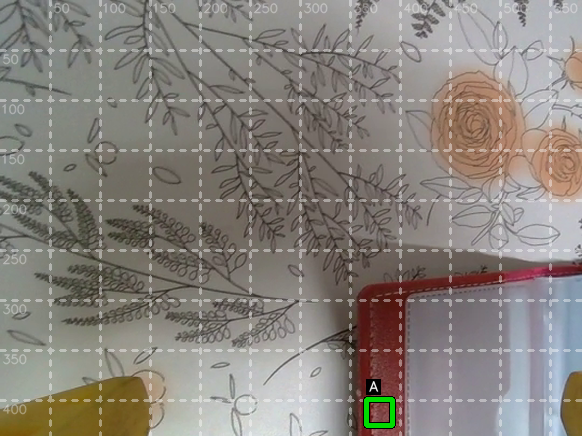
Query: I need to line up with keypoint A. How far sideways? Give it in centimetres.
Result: 0.8 centimeters right.
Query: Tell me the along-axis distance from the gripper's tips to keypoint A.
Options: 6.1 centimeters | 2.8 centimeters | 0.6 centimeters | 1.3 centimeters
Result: 2.8 centimeters
